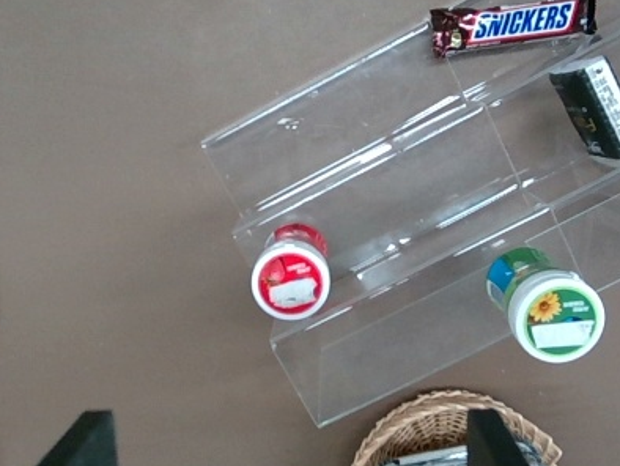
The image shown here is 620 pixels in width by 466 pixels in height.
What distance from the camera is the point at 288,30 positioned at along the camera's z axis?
1.825ft

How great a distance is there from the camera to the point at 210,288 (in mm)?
612

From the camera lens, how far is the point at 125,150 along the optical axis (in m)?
0.584

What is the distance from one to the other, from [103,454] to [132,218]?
1.577 ft

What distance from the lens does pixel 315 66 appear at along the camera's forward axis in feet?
1.838

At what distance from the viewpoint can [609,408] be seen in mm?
621

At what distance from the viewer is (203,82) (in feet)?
1.864

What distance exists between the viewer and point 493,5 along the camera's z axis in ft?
1.772

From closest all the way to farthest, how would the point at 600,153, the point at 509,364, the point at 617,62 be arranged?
the point at 600,153 < the point at 617,62 < the point at 509,364

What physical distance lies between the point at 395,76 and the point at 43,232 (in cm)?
36.0

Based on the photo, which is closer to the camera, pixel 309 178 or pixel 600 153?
pixel 600 153

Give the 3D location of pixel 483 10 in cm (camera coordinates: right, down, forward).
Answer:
(14.9, -19.1, 52.2)

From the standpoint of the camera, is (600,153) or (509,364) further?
(509,364)

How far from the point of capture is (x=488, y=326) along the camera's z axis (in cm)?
51.6

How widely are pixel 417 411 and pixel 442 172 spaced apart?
22.9 cm

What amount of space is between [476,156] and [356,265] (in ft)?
0.500

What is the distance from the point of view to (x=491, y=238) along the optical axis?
494mm

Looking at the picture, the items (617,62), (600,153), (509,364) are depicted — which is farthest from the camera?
(509,364)

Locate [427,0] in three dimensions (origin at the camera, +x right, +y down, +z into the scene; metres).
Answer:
(0.105, -0.208, 0.546)

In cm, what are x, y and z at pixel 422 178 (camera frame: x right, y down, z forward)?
(10.6, -5.1, 58.1)

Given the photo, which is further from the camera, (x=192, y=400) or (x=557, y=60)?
(x=192, y=400)

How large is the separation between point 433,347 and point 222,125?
272 mm

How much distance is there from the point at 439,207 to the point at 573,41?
0.607 ft
